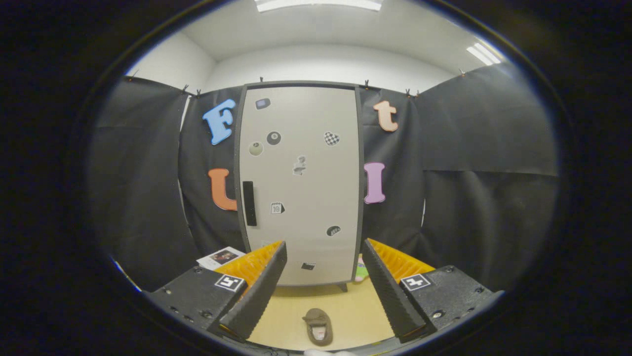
Q1. Compute the depth of the dark vertical handle seen at column 250, row 202 in camera coordinates.
A1. 424 mm

Q2. Relative to the camera, is the printed sheet seen at column 221, row 257 nearer than the point at column 403, row 242? Return a boolean.
A2. true

Q3. Say the depth of the point at column 316, row 63.
A3. 1007 mm

Q4. What is the depth value of the point at column 269, row 222?
A4. 442 mm

Q5. Find the depth of the point at column 318, row 298.
A5. 522 mm

Q6. I need the actual distance from the dark vertical handle seen at column 250, row 202 to the printed sheet seen at column 221, row 257, not the on-screen one.
A6. 562 mm

